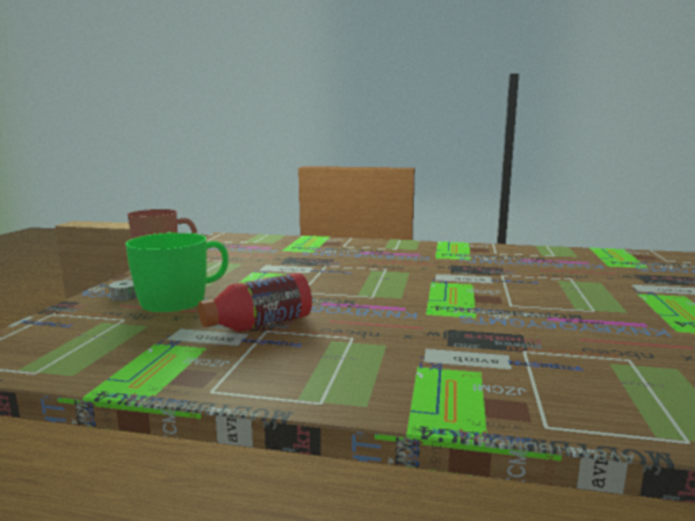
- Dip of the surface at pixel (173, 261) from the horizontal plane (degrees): 88
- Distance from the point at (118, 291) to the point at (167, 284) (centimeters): 10
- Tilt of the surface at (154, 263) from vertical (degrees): 2
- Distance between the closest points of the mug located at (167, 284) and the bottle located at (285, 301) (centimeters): 7
